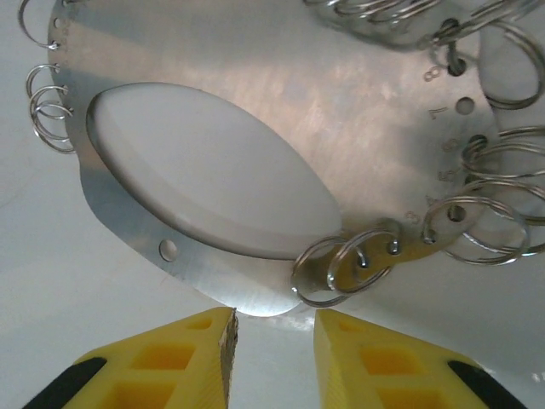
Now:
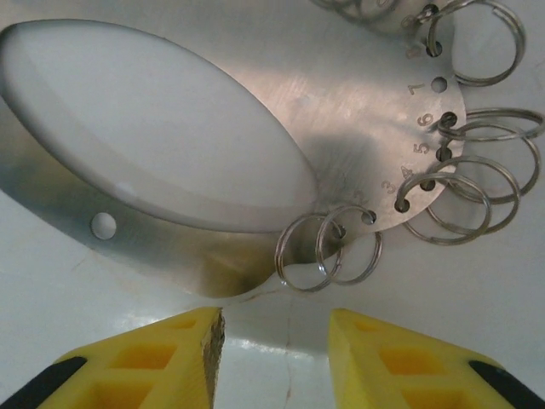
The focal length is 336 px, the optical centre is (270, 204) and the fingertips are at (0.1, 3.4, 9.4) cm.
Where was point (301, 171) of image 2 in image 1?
[323, 202]
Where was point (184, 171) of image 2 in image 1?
[225, 203]
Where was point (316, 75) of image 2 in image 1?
[332, 109]
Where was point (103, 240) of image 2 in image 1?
[169, 262]
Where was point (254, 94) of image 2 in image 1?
[277, 131]
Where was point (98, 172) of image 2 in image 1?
[161, 205]
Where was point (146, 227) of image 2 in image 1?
[198, 252]
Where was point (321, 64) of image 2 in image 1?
[336, 97]
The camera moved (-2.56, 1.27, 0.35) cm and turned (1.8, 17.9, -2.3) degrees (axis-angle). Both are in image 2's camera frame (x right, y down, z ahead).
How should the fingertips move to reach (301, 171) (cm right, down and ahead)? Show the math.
Match in image 1: (323, 202)
Lens distortion: small
Without the rotation = (323, 202) rotated by (-1.8, -17.9, 2.3) degrees = (217, 213)
Parallax in x = 217 - 301 = -84 px
Pixels from centre = 217 - 270 = -53 px
Depth = (focal length * move right - pixels from centre * move ahead) / parallax = (336 * (-2.56) - (-53) * 0.35) / (-84) = (-860.16 - (-18.55)) / (-84) = -841.61 / (-84) = 10.0 cm
Right of the camera = (x - centre x) * depth / focal length = (301 - 270) * 10.0 / 336 = 0.9 cm
Down from the camera = (y - centre y) * depth / focal length = (171 - 204) * 10.0 / 336 = -1.0 cm
From the fingertips = (right, down, depth) - fingertips = (0.9, -1.0, 10.0) - (0.1, 3.4, 9.4) = (0.8, -4.4, 0.6) cm
Would the fingertips close on that exact spot? no
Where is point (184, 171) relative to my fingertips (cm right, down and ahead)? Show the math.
Match in image 1: (225, 203)
Lens distortion: small
Without the rotation = (225, 203) rotated by (-1.8, -17.9, 2.3) degrees = (109, 210)
Parallax in x = 109 - 184 = -75 px
Pixels from centre = 109 - 270 = -161 px
Depth = (focal length * move right - pixels from centre * move ahead) / parallax = (336 * (-2.56) - (-161) * 0.35) / (-75) = (-860.16 - (-56.35)) / (-75) = -803.81 / (-75) = 10.7 cm
Right of the camera = (x - centre x) * depth / focal length = (184 - 270) * 10.7 / 336 = -2.7 cm
Down from the camera = (y - centre y) * depth / focal length = (171 - 204) * 10.7 / 336 = -1.1 cm
From the fingertips = (right, down, depth) - fingertips = (-2.7, -1.1, 10.7) - (0.1, 3.4, 9.4) = (-2.8, -4.5, 1.3) cm
Would the fingertips close on that exact spot? no
